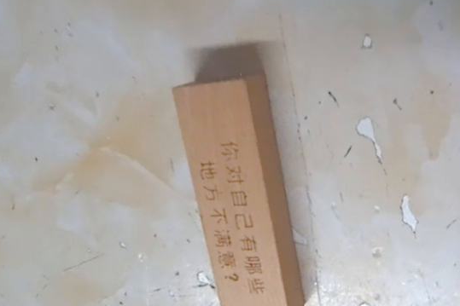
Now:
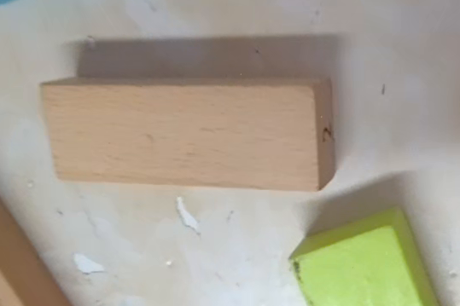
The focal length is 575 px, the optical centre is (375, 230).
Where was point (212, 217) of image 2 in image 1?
[434, 221]
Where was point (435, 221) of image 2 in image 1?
out of view
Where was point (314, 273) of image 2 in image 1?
out of view
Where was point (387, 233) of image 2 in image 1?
out of view
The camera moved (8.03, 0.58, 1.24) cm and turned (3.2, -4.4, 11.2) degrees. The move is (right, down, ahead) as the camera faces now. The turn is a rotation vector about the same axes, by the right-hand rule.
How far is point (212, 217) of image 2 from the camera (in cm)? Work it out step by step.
Same point in image 1: (434, 221)
Lens distortion: small
Without the rotation = (434, 221) rotated by (-3.2, 4.4, -11.2) degrees = (479, 237)
Disparity in x = 479 - 212 = 267 px
Pixels from centre = 479 - 375 = 104 px
Depth = (focal length * move right - pixels from centre * move ahead) / disparity = (575 * 8.03 - 104 * 1.24) / 267 = (4617.25 - 128.96) / 267 = 4488.29 / 267 = 16.8 cm
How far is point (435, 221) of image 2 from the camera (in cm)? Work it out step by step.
Same point in image 1: out of view, so can't triangulate
Depth by eye ≈ 15.4 cm
